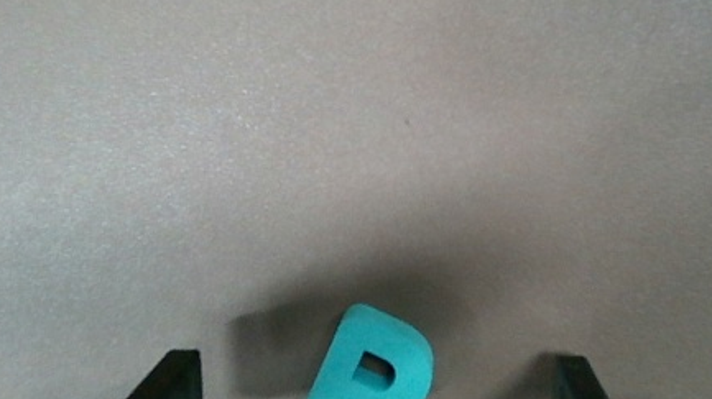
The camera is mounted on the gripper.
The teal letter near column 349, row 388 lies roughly 2cm from the fingertips.
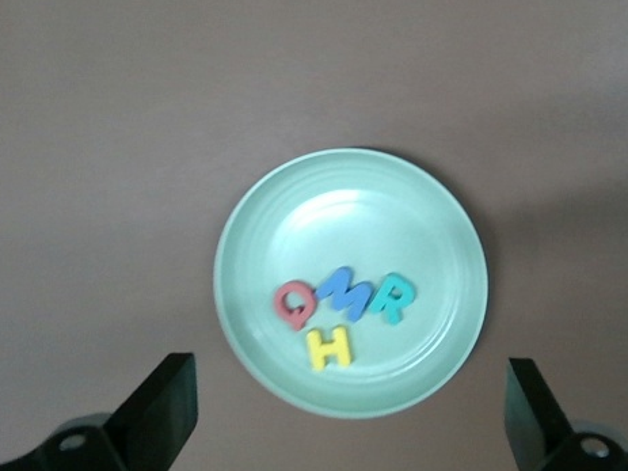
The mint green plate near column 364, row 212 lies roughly 24cm from the fingertips.
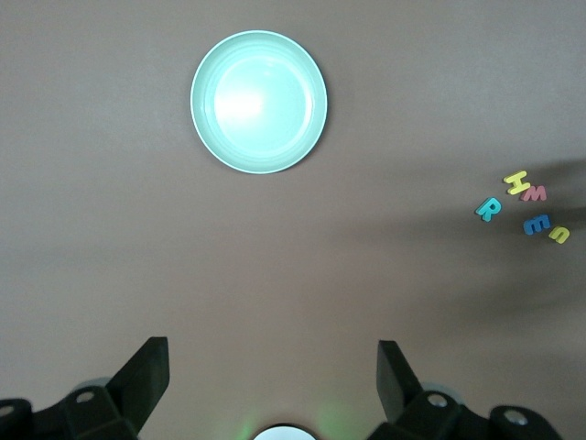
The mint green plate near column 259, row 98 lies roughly 45cm from the fingertips.
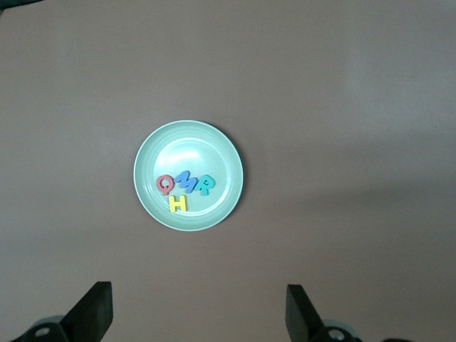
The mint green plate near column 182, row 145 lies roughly 41cm from the fingertips.
